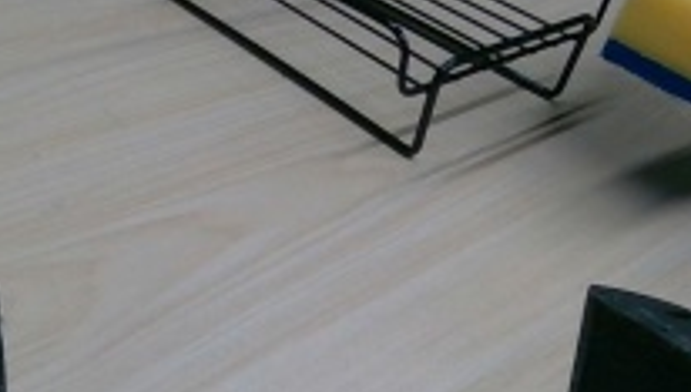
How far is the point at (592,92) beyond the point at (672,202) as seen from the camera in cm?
approximately 7.0 cm
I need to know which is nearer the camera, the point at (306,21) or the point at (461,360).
the point at (461,360)
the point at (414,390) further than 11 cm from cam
yes
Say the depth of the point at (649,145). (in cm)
approximately 37.2 cm
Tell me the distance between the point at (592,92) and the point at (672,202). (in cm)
approximately 9.1 cm
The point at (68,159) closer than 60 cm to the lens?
yes
